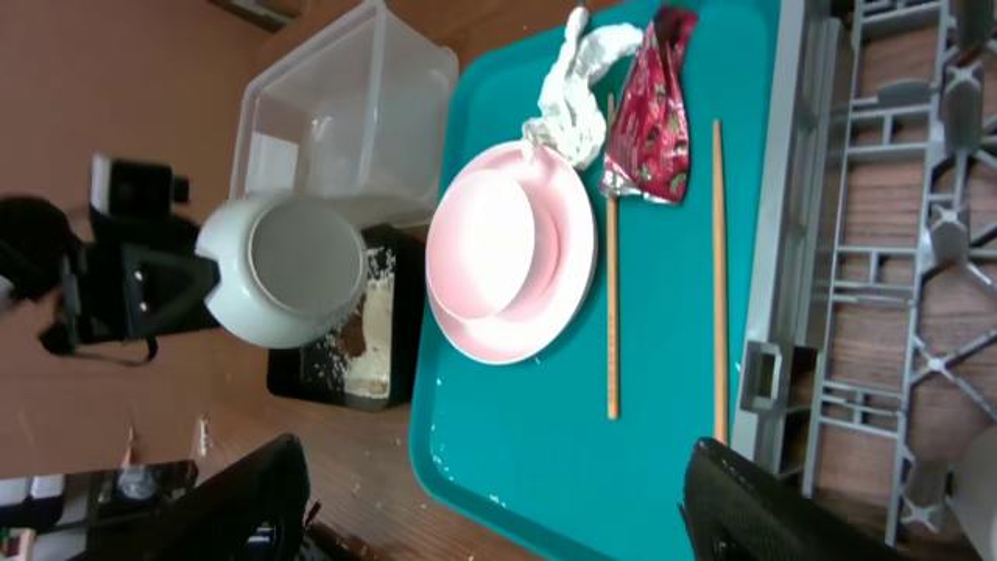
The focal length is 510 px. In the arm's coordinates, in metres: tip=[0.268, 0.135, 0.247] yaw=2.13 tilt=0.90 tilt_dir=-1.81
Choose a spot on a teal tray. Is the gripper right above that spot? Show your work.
Teal tray: pixel (563, 476)
Spot straight below the gripper: (741, 410)
Gap right in the picture: about -0.159 m
Gap up in the picture: about -0.064 m
Picture right, in the arm's axes = (cos(yaw), sin(yaw)) = (cos(2.13), sin(2.13)) = (-0.531, 0.848)
Picture up, in the arm's axes = (-sin(yaw), cos(yaw)) = (-0.848, -0.531)
Move = gap right * picture right + gap up * picture up = -0.159 * (-0.531, 0.848) + (-0.064) * (-0.848, -0.531) = (0.139, -0.101) m
New position = tip + move = (0.268, 0.135) + (0.139, -0.101) = (0.407, 0.034) m
Distance to move = sqrt(0.139^2 + (-0.101)^2) = 0.172 m
Lined up (within 0.02 m)? 0.172 >= 0.02, so no
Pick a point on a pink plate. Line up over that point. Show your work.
Pink plate: pixel (500, 340)
Spot straight below the gripper: (741, 410)
Gap right in the picture: about -0.211 m
Gap up in the picture: about 0.039 m
Picture right, in the arm's axes = (cos(yaw), sin(yaw)) = (cos(2.13), sin(2.13)) = (-0.531, 0.848)
Picture up, in the arm's axes = (-sin(yaw), cos(yaw)) = (-0.848, -0.531)
Move = gap right * picture right + gap up * picture up = -0.211 * (-0.531, 0.848) + 0.039 * (-0.848, -0.531) = (0.079, -0.200) m
New position = tip + move = (0.268, 0.135) + (0.079, -0.200) = (0.347, -0.065) m
Distance to move = sqrt(0.079^2 + (-0.200)^2) = 0.215 m
Lined up before moving (within 0.02 m)? 0.215 >= 0.02, so no
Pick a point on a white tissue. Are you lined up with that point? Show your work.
White tissue: pixel (566, 130)
Spot straight below the gripper: (741, 410)
Gap right in the picture: about -0.132 m
Gap up in the picture: about 0.195 m
Picture right, in the arm's axes = (cos(yaw), sin(yaw)) = (cos(2.13), sin(2.13)) = (-0.531, 0.848)
Picture up, in the arm's axes = (-sin(yaw), cos(yaw)) = (-0.848, -0.531)
Move = gap right * picture right + gap up * picture up = -0.132 * (-0.531, 0.848) + 0.195 * (-0.848, -0.531) = (-0.095, -0.215) m
New position = tip + move = (0.268, 0.135) + (-0.095, -0.215) = (0.173, -0.080) m
Distance to move = sqrt((-0.095)^2 + (-0.215)^2) = 0.235 m
Lined up (within 0.02 m)? 0.235 >= 0.02, so no
